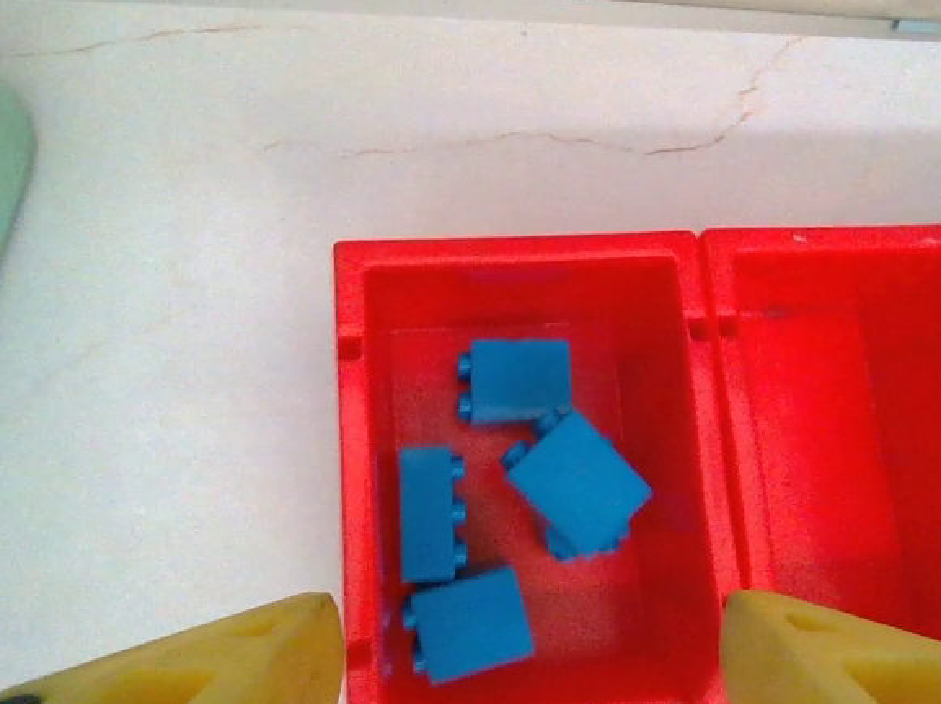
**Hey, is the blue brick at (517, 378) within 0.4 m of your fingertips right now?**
Yes

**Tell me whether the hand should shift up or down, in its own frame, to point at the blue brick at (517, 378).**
Down

